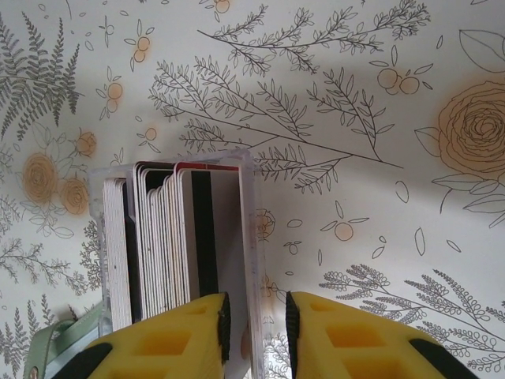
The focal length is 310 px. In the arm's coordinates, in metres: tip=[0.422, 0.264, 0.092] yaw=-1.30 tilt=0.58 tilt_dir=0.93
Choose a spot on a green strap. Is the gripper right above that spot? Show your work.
Green strap: pixel (46, 347)
Where the gripper would land: (309, 256)
Offset right in the image ≈ -0.180 m
Offset up in the image ≈ -0.070 m
Image right, in the arm's axes = (cos(yaw), sin(yaw)) = (cos(-1.30), sin(-1.30)) = (0.267, -0.964)
Image up, in the arm's axes = (-sin(yaw), cos(yaw)) = (0.964, 0.267)
Move = offset right × image right + offset up × image up = -0.180 × (0.267, -0.964) + (-0.070) × (0.964, 0.267) = (-0.116, 0.155) m
Target = tip + move = (0.422, 0.264) + (-0.116, 0.155) = (0.306, 0.419) m
Length of the move = √((-0.116)² + 0.155²) = 0.194 m
Lined up (within 0.02 m)? 0.194 ≥ 0.02, so no
